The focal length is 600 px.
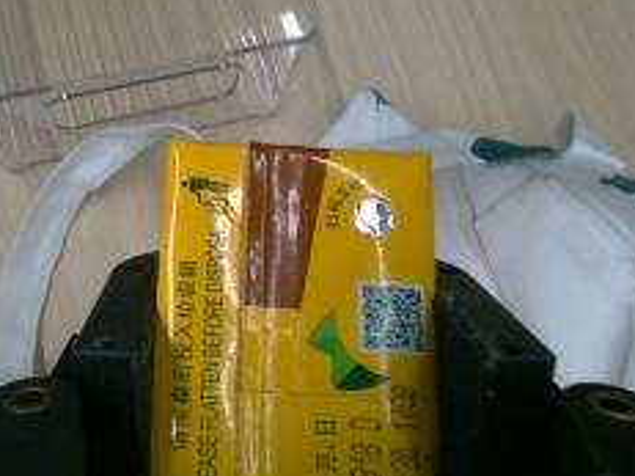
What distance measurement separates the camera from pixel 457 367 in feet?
0.26

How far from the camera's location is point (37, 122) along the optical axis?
0.29 metres

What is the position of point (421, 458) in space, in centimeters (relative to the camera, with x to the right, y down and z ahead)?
(1.4, 2.9, 8.2)

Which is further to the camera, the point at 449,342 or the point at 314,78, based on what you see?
the point at 314,78

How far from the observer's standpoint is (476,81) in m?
0.36

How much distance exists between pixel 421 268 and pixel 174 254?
36 millimetres

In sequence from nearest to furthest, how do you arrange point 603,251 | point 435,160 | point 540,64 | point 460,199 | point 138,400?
point 138,400 < point 435,160 < point 603,251 < point 460,199 < point 540,64

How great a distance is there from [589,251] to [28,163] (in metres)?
0.28

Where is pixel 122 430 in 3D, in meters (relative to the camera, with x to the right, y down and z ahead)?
(-0.024, 0.023, 0.069)

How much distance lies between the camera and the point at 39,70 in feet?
0.98

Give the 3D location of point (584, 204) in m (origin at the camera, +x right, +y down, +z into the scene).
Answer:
(0.122, -0.015, 0.301)

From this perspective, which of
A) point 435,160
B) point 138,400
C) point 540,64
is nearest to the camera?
point 138,400

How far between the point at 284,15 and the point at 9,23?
0.497 feet

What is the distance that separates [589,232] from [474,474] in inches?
9.91

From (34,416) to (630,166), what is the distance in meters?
0.38

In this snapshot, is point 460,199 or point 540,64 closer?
point 460,199

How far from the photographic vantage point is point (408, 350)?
0.282ft

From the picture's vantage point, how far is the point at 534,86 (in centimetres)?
37.3

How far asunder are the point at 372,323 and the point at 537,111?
0.32 m

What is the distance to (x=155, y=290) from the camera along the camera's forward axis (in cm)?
8.4

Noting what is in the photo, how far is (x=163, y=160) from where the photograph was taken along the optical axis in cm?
30.4

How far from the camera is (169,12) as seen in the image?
32.7cm

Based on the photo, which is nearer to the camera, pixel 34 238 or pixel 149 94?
pixel 34 238
